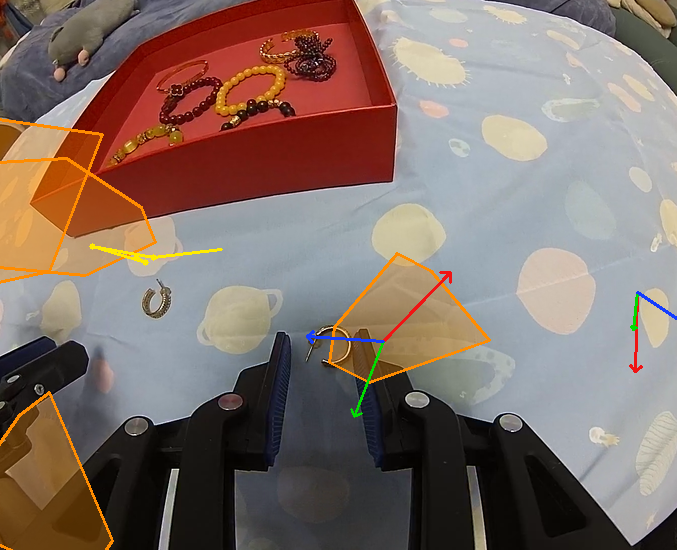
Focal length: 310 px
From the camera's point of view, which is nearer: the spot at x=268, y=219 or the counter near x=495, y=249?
the counter near x=495, y=249
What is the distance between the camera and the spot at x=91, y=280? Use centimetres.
around 15.9 cm
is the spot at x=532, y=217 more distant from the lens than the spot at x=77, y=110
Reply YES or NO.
NO
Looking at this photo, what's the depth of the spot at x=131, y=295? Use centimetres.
around 15.0 cm
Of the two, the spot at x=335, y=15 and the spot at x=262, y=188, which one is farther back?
the spot at x=335, y=15
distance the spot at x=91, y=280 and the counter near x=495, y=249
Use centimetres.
around 23.9 cm
